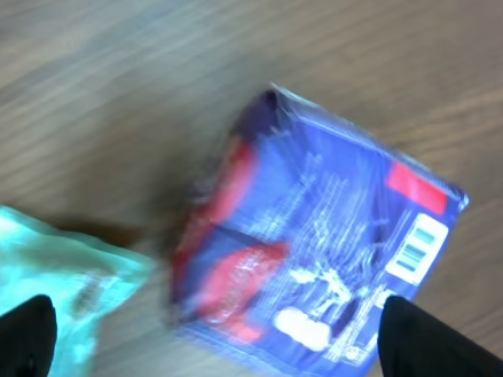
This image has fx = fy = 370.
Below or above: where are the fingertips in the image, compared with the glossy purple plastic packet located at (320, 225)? Below
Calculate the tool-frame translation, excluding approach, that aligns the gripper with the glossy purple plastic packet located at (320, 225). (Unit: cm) Right 5.3 centimeters and down 2.5 centimeters
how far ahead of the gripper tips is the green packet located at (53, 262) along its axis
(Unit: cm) About 8.1 centimeters
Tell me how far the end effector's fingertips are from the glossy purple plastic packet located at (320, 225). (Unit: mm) About 100 millimeters
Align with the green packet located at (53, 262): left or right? Left
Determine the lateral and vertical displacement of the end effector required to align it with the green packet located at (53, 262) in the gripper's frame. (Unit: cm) Left 8.0 centimeters and down 4.7 centimeters
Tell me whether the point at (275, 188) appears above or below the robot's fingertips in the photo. Above
